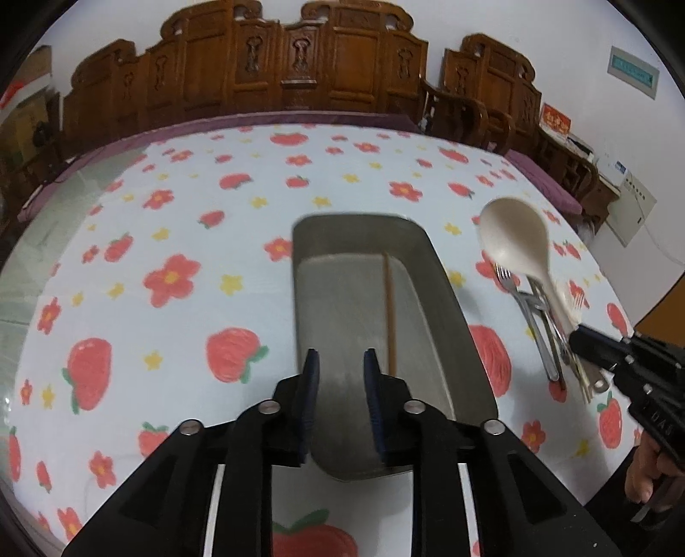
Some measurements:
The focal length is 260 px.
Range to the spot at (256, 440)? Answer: It's roughly 6.5 cm from the lens.
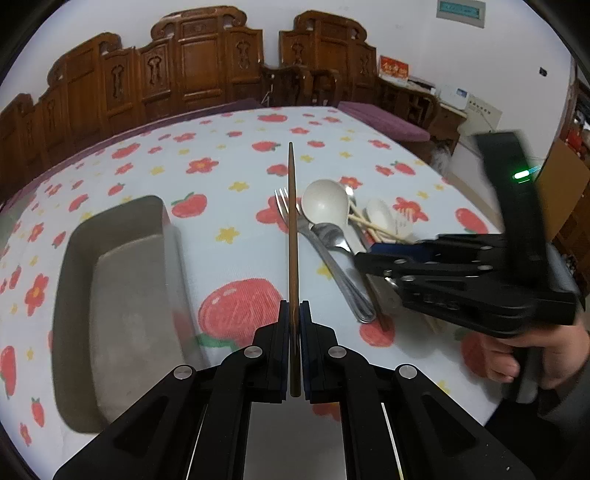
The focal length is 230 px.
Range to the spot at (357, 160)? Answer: It's roughly 38.2 cm from the lens.
